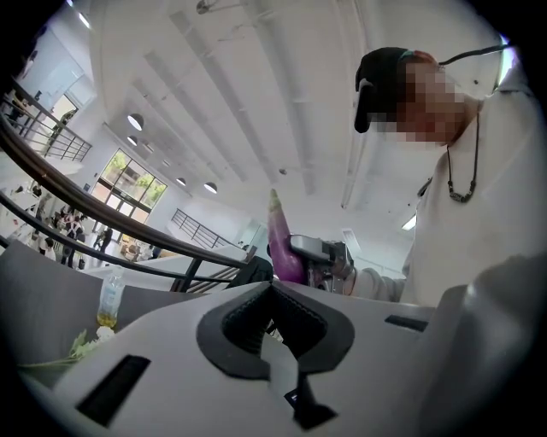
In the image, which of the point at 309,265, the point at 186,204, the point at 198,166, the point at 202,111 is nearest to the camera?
the point at 309,265

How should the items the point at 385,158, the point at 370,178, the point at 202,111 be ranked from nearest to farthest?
the point at 385,158 → the point at 370,178 → the point at 202,111

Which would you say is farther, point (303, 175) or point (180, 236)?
point (180, 236)

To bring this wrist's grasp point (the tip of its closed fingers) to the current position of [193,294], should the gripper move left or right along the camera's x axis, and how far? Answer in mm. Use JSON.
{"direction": "left", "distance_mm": 508}

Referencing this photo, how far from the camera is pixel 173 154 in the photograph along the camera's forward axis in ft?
14.685

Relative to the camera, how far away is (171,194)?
5.670m

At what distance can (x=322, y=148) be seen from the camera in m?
2.479

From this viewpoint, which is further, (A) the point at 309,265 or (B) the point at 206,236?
(B) the point at 206,236

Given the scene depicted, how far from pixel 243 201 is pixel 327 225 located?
10.861 ft

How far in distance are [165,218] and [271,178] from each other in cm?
565.4

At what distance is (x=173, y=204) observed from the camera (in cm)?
579.8

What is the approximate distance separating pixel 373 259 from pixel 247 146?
4.638 meters

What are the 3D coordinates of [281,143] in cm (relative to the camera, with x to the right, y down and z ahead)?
(25.6, -187.6, 297.8)

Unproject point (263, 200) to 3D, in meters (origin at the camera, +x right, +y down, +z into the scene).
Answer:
(-0.293, -0.693, 4.860)

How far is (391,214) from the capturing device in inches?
105.78

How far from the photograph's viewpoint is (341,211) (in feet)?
11.889

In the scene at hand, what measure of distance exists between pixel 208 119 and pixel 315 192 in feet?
12.684

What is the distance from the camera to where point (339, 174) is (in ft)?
9.336

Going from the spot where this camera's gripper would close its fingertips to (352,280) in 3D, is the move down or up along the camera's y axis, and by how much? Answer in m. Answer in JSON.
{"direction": "down", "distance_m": 0.077}

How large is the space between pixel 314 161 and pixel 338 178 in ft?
2.445

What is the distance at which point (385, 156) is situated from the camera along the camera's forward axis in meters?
1.736

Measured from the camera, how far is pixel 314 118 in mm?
1972

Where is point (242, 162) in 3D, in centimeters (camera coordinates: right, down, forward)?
(-100.0, -192.7, 419.7)

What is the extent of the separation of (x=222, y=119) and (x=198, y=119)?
0.812 m

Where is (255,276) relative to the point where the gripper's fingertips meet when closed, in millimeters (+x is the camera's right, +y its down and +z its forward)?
(-152, 467, 973)

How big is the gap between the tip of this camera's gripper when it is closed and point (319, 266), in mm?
157
